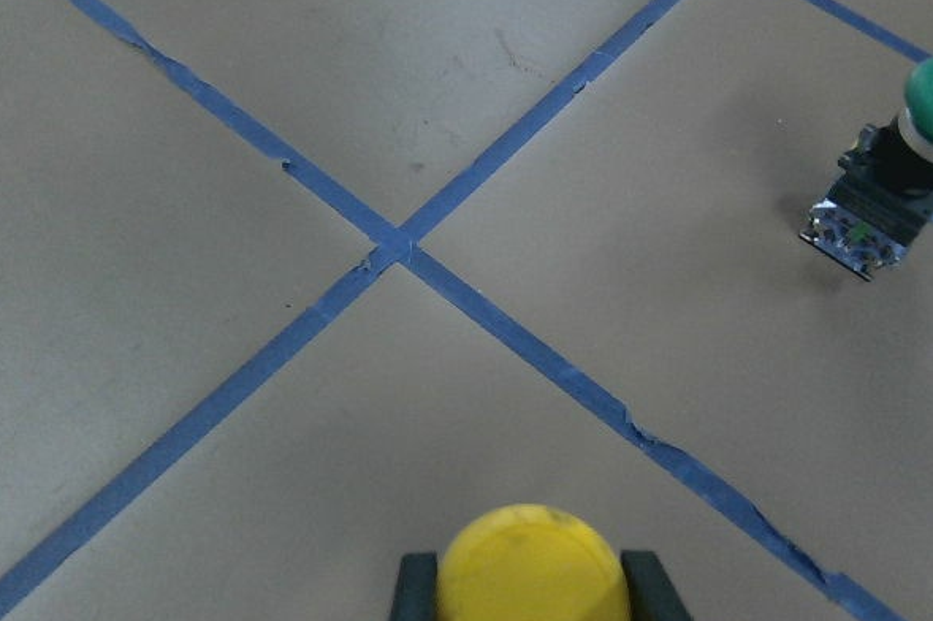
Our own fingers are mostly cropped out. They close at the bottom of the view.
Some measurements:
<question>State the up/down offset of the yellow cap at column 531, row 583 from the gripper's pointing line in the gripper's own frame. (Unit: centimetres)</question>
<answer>1.5cm up.</answer>
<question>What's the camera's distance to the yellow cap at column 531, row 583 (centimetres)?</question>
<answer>13.4cm.</answer>
